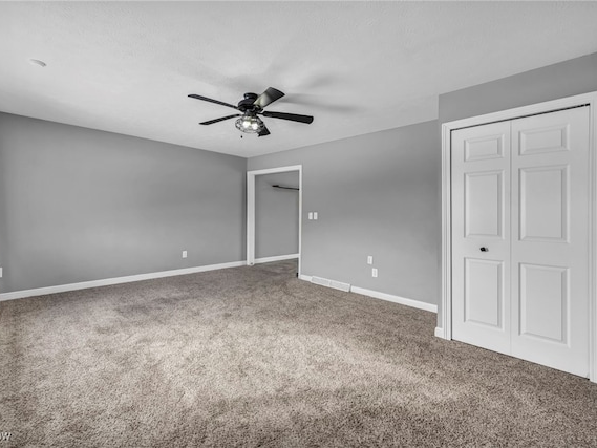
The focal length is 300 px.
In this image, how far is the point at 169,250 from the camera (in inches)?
207

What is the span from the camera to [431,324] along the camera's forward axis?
3.25 meters

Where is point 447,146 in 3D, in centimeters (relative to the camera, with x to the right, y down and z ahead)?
(141, -74, 286)

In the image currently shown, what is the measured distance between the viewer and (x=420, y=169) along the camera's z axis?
390 centimetres

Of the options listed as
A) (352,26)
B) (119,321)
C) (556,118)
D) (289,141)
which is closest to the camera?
(352,26)

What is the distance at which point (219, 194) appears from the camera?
5.98m

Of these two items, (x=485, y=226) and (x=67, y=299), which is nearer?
(x=485, y=226)

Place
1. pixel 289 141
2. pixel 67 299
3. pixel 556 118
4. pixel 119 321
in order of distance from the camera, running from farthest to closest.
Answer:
1. pixel 289 141
2. pixel 67 299
3. pixel 119 321
4. pixel 556 118

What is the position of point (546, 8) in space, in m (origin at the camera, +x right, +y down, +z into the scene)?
(1.45, -1.27, 1.79)

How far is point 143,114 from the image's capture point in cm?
365

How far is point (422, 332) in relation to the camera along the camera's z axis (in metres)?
3.04

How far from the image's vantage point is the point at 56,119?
12.6 feet

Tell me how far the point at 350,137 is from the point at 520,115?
7.94 feet

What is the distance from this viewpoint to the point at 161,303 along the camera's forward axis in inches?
147

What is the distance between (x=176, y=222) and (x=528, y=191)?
16.5 ft

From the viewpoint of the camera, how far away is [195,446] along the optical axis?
1.47 m

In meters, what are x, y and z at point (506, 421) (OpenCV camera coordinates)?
(1.19, 1.14, 1.75)

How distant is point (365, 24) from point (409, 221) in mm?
2652

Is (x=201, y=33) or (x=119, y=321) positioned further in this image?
(x=119, y=321)

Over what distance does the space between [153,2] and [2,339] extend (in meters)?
3.12

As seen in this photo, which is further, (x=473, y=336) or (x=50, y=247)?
(x=50, y=247)

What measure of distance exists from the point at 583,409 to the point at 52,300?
17.3ft

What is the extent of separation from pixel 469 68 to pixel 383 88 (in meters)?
0.72
